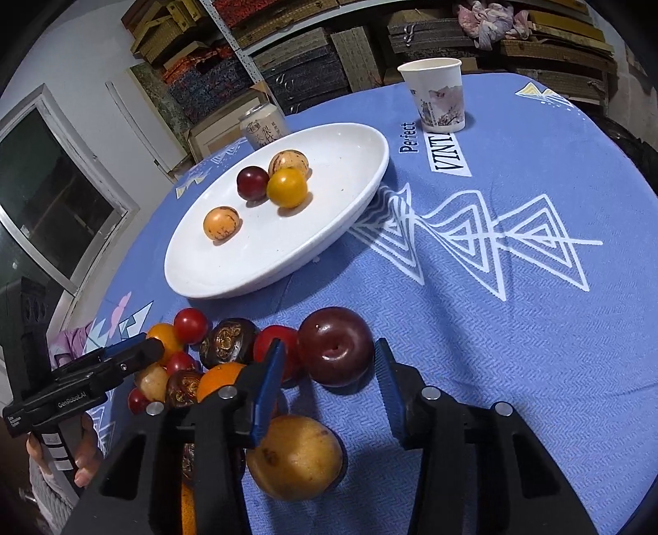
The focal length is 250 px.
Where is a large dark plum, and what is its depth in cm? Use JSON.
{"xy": [335, 347], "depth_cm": 11.3}
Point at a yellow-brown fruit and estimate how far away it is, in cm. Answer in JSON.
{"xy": [294, 457], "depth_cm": 8.5}
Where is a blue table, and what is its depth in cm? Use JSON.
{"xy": [513, 309], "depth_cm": 11.0}
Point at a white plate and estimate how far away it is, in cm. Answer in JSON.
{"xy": [230, 268], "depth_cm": 21.9}
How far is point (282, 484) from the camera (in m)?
0.080
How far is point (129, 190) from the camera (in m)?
1.014
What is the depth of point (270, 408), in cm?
8.1
